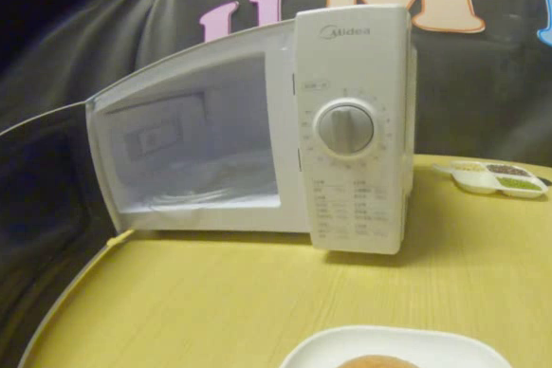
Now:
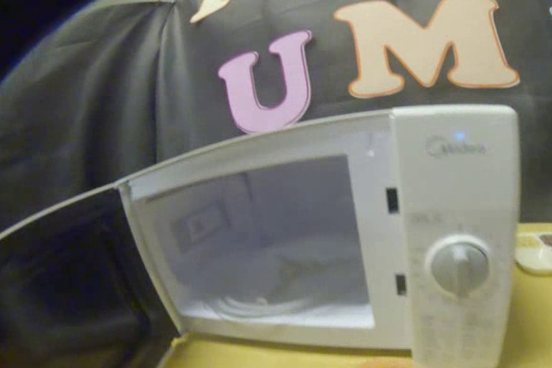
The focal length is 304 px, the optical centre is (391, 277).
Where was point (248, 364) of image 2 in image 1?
[170, 256]
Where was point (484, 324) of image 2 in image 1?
[375, 192]
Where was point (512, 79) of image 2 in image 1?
[477, 26]
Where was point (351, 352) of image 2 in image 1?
[261, 242]
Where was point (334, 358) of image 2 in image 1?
[244, 247]
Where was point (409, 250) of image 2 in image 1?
[299, 115]
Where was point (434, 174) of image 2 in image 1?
[326, 51]
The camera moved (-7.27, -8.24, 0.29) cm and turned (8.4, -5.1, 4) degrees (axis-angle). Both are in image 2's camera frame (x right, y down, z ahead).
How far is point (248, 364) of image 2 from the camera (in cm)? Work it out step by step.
Same point in image 1: (170, 256)
Lens distortion: too large to triangulate
Depth ~ 31.8 cm
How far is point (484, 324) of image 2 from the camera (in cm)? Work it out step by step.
Same point in image 1: (375, 192)
Lens distortion: too large to triangulate
Depth ~ 24.1 cm
